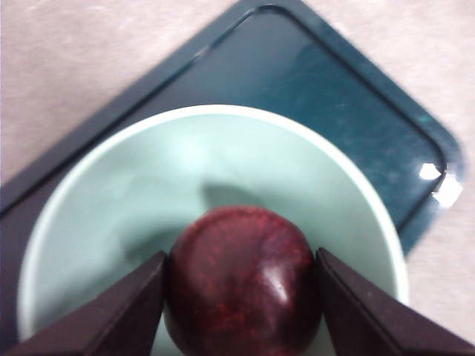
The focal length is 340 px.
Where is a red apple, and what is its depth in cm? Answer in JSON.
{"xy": [243, 298], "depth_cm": 9.7}
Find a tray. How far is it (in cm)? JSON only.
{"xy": [269, 55], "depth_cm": 19.8}
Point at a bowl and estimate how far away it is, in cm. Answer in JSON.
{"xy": [183, 162], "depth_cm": 14.7}
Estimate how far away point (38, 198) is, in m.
0.164
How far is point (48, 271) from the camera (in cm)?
11.0
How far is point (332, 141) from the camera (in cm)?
18.8
